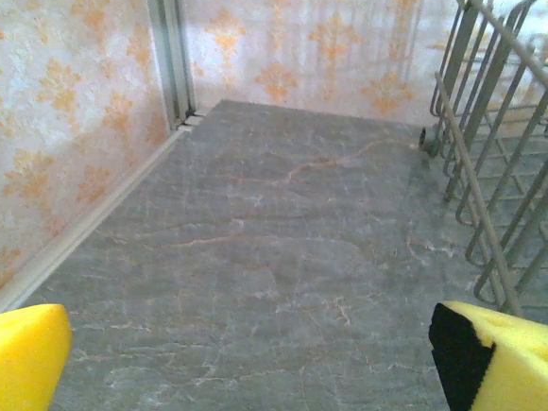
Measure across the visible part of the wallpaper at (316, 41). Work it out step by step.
Actual span ≈ 32.3 cm
Edges: (187, 41), (446, 41)
Apparent span = 446 − 187 = 259 px
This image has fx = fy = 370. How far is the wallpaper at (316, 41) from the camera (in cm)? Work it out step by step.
Distance from the camera = focal length × actual span ÷ apparent span = 370 × 32.3 ÷ 259 = 46.1 cm
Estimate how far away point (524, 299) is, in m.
0.26
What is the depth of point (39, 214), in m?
0.38
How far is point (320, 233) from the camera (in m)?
0.32
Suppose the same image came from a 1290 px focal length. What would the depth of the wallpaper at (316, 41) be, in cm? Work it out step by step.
Distance from the camera = focal length × actual span ÷ apparent span = 1290 × 32.3 ÷ 259 = 160.9 cm
